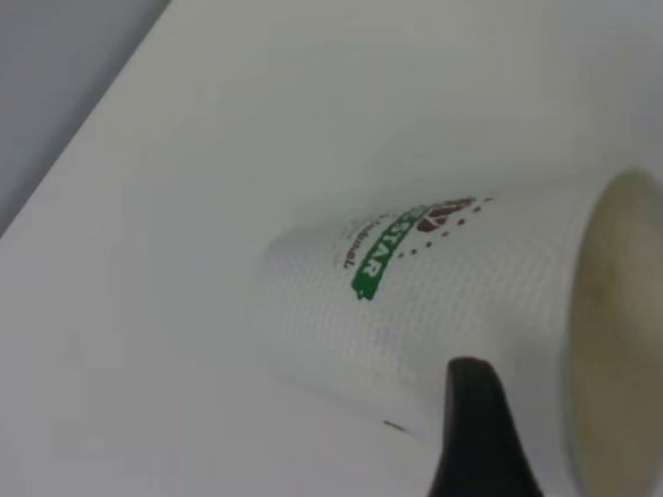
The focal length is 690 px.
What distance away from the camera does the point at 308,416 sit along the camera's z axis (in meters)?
0.295

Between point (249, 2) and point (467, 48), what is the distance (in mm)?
113

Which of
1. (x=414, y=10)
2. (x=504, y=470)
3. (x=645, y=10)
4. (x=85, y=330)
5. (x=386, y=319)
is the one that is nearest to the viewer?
(x=504, y=470)

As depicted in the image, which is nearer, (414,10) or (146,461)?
(414,10)

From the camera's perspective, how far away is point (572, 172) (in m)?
0.239

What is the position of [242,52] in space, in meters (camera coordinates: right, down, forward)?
(-0.041, -0.090, 0.321)

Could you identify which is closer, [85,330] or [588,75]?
[588,75]

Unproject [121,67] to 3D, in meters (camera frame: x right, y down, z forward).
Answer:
(-0.116, -0.100, 0.390)

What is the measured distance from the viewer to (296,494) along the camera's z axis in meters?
0.298

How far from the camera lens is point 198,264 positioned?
1.089ft

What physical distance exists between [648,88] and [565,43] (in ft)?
0.107

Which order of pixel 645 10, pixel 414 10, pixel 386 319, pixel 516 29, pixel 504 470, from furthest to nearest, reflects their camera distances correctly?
pixel 414 10, pixel 516 29, pixel 645 10, pixel 386 319, pixel 504 470

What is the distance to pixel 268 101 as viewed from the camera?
31.2 cm

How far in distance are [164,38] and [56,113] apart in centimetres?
8.9

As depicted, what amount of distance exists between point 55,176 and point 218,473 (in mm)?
194

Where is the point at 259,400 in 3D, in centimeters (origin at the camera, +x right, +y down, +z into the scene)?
(-3.2, 6.8, 30.9)

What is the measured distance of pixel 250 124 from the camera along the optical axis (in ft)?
1.042

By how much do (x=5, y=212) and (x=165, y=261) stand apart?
14.7cm

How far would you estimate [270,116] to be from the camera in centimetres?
31.2

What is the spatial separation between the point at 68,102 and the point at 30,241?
0.083 m

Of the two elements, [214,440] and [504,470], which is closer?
[504,470]

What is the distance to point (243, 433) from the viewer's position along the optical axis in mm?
314

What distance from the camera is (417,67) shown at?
10.69 inches
